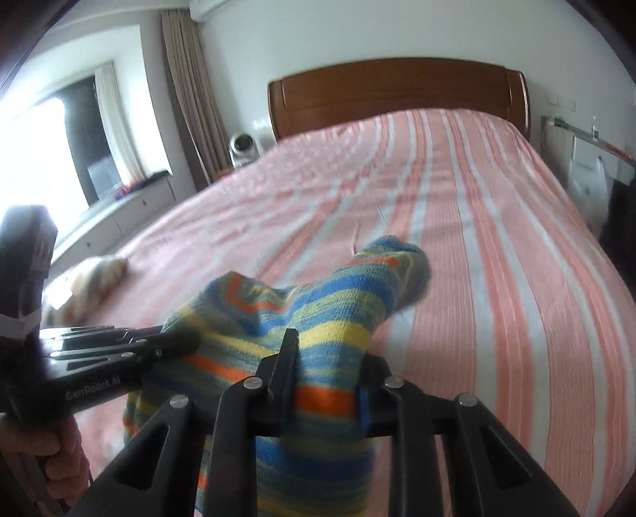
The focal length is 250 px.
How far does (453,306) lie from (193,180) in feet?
7.99

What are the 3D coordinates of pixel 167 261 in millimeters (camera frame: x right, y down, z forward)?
(-393, -28, 537)

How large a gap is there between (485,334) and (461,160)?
0.91m

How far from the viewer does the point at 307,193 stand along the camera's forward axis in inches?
28.26

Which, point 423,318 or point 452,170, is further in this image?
point 452,170

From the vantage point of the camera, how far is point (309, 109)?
147.5 centimetres

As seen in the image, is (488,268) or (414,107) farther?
(414,107)

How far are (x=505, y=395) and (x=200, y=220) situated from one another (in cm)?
84.7

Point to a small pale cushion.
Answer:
(93, 280)

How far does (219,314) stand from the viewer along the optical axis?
19.2cm

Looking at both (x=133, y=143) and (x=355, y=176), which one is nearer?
(x=355, y=176)

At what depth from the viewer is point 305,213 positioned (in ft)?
1.97

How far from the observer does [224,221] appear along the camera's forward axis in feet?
2.17

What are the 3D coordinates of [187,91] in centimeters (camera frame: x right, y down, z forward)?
(-120.7, -162.2, 149.8)

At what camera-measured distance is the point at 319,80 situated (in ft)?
4.32

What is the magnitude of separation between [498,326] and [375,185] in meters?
0.56

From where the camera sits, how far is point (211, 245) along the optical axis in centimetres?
55.1

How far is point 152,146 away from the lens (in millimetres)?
1693
